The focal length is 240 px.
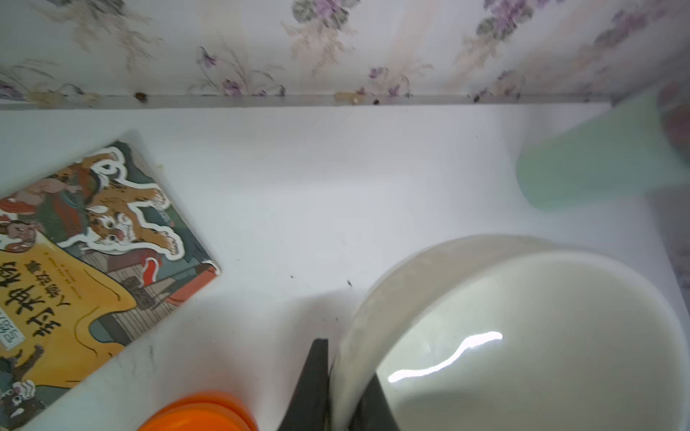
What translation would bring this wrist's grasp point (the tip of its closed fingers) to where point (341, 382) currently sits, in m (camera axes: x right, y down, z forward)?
(0.000, -0.008, -0.031)

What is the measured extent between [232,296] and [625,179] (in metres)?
0.47

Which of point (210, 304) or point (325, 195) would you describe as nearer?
point (210, 304)

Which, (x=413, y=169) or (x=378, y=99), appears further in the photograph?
(x=378, y=99)

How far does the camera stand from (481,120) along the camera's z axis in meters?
0.40

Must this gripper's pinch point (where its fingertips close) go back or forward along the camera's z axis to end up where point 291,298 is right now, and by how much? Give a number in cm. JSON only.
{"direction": "forward", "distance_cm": 18.5}

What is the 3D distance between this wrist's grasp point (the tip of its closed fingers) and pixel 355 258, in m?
0.21

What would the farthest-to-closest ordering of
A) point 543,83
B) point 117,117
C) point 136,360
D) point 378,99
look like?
point 543,83, point 378,99, point 117,117, point 136,360

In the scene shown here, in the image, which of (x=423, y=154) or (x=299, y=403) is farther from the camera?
(x=423, y=154)

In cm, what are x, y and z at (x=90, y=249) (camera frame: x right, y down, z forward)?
(-24.7, 3.4, 23.9)

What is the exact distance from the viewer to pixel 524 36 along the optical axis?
33.6 centimetres

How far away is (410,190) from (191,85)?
1.037ft

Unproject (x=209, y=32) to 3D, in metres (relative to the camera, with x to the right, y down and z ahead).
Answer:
(-0.138, -0.178, 0.255)

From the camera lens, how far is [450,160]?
37.0cm

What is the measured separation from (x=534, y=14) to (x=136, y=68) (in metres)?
0.48

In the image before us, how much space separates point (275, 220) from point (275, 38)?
195mm

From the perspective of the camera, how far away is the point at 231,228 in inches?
11.08

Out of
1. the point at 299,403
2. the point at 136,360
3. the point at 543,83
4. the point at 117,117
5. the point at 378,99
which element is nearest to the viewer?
the point at 299,403

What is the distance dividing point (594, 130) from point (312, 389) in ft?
1.37

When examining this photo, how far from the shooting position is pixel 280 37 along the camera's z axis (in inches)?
10.80

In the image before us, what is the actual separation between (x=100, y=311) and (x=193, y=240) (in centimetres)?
10.0

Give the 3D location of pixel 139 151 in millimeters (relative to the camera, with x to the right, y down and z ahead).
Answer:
(-229, -65, 276)

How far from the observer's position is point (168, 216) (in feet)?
0.85

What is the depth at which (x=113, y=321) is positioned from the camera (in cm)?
23.5

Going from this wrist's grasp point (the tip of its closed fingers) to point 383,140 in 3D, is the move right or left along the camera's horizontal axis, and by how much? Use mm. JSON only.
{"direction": "right", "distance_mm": 61}

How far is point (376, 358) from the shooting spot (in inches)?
2.38

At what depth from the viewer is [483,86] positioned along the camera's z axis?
417mm
